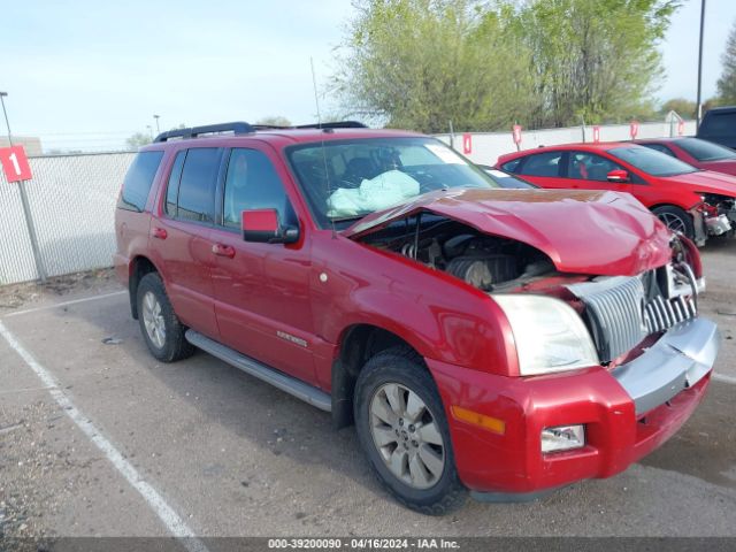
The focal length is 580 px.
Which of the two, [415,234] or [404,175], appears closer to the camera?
[415,234]

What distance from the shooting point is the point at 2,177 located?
8.84 meters

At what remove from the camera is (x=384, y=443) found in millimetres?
2969

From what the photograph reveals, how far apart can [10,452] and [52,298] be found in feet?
17.1

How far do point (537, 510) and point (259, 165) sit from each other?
2594mm

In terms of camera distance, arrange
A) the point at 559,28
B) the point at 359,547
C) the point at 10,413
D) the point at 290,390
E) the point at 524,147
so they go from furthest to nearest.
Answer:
the point at 559,28 → the point at 524,147 → the point at 10,413 → the point at 290,390 → the point at 359,547

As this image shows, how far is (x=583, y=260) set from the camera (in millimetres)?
2559

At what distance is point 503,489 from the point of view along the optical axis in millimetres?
2385

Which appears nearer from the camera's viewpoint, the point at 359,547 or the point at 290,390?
the point at 359,547

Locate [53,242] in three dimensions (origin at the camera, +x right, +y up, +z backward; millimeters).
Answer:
(-5200, 561, -9594)

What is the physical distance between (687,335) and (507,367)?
1195 millimetres

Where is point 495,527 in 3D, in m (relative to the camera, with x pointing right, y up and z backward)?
(0.61, -1.20, -2.76)

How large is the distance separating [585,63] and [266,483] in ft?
101

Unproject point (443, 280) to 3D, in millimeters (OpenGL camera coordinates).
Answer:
(330, -18, -2543)

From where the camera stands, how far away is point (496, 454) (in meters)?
2.34

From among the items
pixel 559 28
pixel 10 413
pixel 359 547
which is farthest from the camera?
pixel 559 28

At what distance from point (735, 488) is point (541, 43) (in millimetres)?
29607

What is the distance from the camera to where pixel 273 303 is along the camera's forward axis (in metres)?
3.58

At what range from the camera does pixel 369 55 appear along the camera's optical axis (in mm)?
22516

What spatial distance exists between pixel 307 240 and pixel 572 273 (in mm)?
1415

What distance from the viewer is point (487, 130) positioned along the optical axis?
77.9ft

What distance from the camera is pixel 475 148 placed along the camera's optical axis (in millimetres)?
16125

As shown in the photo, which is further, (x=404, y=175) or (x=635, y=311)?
(x=404, y=175)
